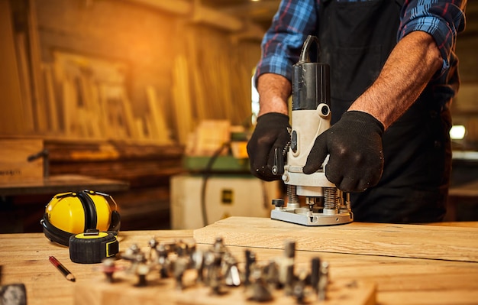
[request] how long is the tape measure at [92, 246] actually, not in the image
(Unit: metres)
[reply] About 0.073 m.
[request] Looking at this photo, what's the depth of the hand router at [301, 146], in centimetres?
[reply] About 123.7 cm.
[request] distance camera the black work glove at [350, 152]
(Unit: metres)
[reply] About 1.173 m.
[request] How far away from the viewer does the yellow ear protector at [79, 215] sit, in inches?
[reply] About 47.4 in.
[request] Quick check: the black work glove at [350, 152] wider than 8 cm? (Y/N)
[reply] Y.
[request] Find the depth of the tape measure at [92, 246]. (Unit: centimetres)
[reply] About 110.5 cm.
